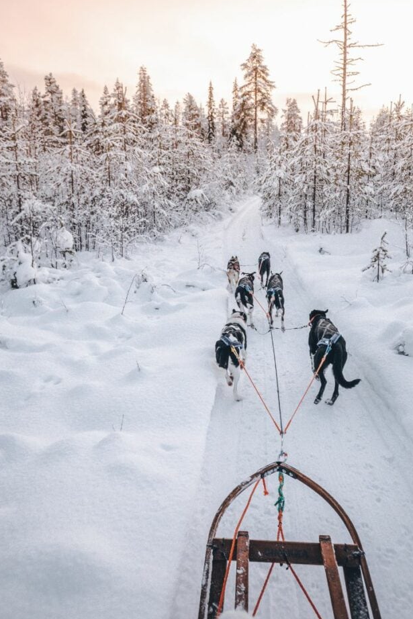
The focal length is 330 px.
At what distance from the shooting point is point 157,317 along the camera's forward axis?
8017 mm

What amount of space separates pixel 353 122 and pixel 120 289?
67.3 ft

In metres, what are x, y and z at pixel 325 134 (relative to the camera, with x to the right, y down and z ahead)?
(6.16, -9.04, 16.55)

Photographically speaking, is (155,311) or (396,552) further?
(155,311)

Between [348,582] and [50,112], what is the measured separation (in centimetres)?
4841

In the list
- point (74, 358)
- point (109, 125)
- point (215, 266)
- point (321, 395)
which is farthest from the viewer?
point (109, 125)

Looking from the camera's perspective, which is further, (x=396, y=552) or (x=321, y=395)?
(x=321, y=395)

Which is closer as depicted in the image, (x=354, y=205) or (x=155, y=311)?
(x=155, y=311)

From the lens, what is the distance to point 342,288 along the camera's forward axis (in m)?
8.84

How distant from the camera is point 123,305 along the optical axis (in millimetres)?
8542

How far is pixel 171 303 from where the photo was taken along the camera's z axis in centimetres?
862

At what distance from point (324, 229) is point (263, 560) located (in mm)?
17482

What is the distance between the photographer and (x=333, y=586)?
2.10m

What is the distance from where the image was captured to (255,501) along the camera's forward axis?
3405 millimetres

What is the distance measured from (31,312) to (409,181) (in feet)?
49.6

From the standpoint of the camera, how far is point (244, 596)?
2.06 meters

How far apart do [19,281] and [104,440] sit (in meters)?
6.57

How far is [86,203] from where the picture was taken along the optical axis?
47.1 ft

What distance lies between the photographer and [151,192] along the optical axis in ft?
54.9

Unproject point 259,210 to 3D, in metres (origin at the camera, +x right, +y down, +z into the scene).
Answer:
(4.02, -7.46, 24.38)

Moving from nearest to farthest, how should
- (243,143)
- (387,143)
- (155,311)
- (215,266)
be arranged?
(155,311) → (215,266) → (387,143) → (243,143)

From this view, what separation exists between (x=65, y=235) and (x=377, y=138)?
26587 millimetres

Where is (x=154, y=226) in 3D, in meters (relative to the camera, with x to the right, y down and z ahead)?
(-2.80, -4.46, 17.58)
